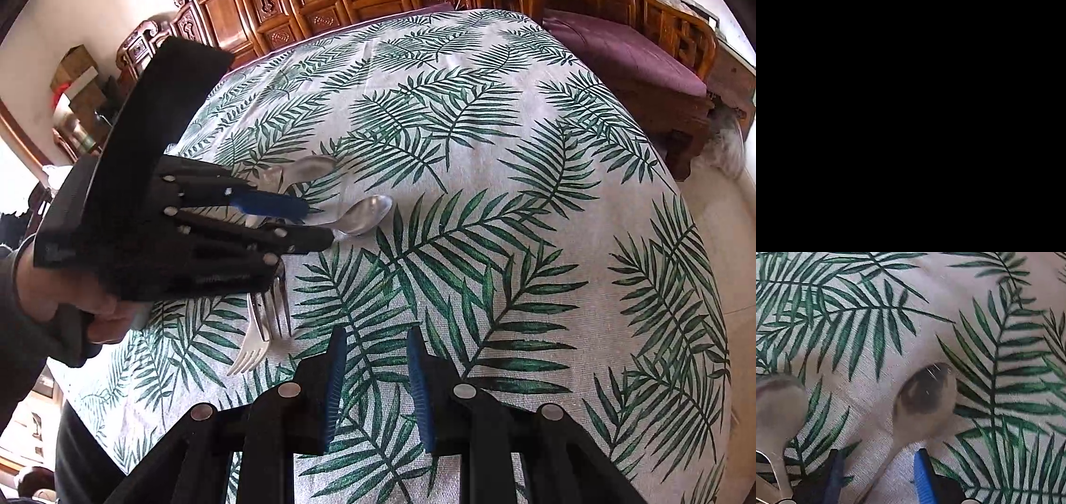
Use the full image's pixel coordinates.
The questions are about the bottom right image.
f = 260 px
**Question:** What's the distance from my viewpoint to the round-bowled metal spoon at (771, 412)? I need it in centimetres.
**Answer:** approximately 12.0 centimetres

**Question:** Depth of the oval metal spoon at (924, 400) from the viewer? I need it in centimetres.
**Answer:** approximately 14.0 centimetres

**Question:** Along the camera's viewing axis, how much farther is the surface at (942, 434) than the surface at (774, 476)? I need it in centimetres.
**Answer:** approximately 3.0 centimetres

**Question:** which is deeper the surface at (946, 258) or the surface at (806, 327)
**Answer:** the surface at (946, 258)

**Question:** Please compute the straight-line distance between the round-bowled metal spoon at (771, 412) and the oval metal spoon at (924, 400). I need it in centimetres.
**Answer:** approximately 8.1 centimetres

**Question:** Estimate the distance from the camera to the surface at (783, 483). I need it in centimetres.
**Answer:** approximately 10.5 centimetres

**Question:** depth from camera for the surface at (900, 478)
I need it in centimetres.
**Answer:** approximately 12.4 centimetres

